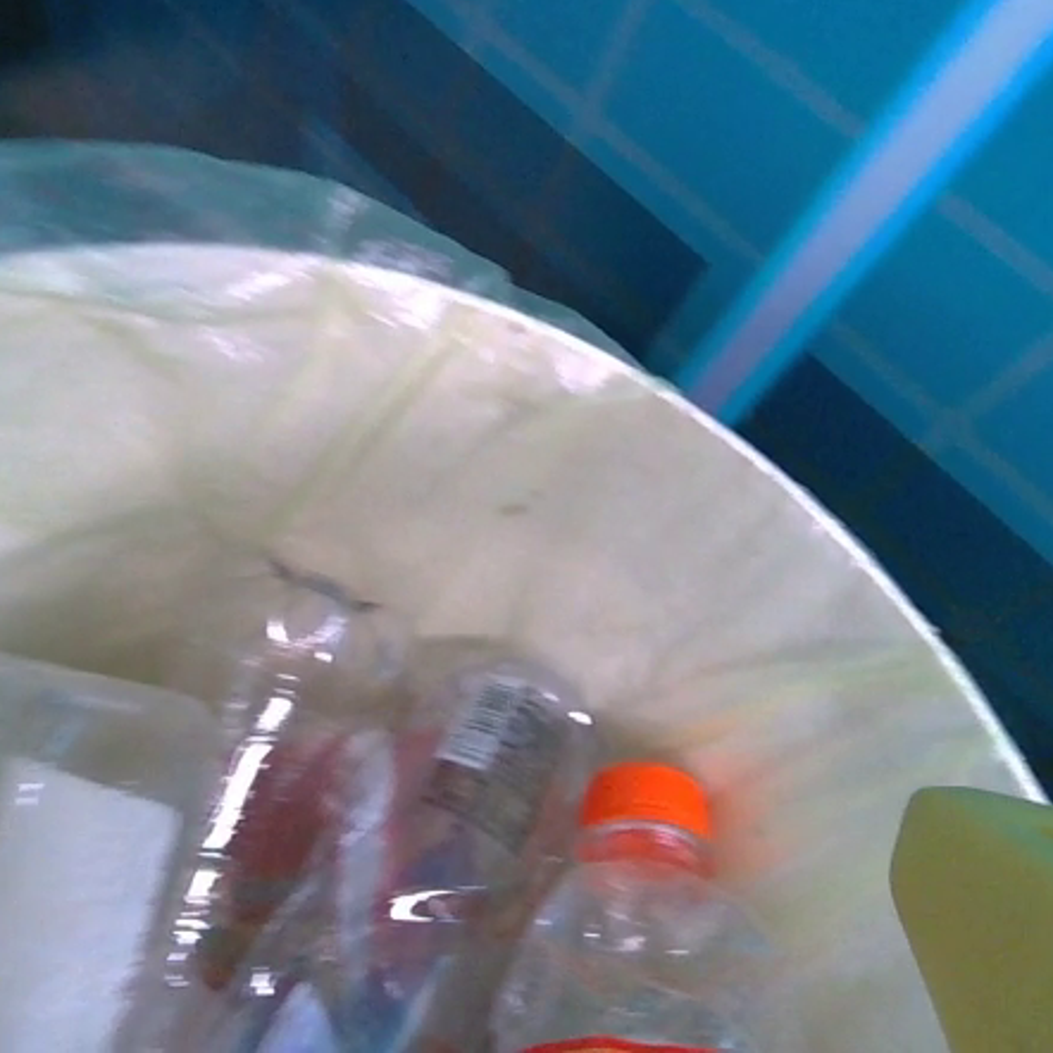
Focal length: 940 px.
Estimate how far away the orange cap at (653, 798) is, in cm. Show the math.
Physical span ≈ 2.9 cm
Opposite edges: (587, 791), (710, 804)
Span in the image = √((710 − 587)² + (804 − 791)²) = 124 px
Distance = focal length × physical span / span in the image = 940 × 2.9 / 124 = 22.0 cm
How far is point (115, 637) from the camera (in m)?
0.248
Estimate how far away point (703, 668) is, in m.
0.211
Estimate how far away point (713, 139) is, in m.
0.198
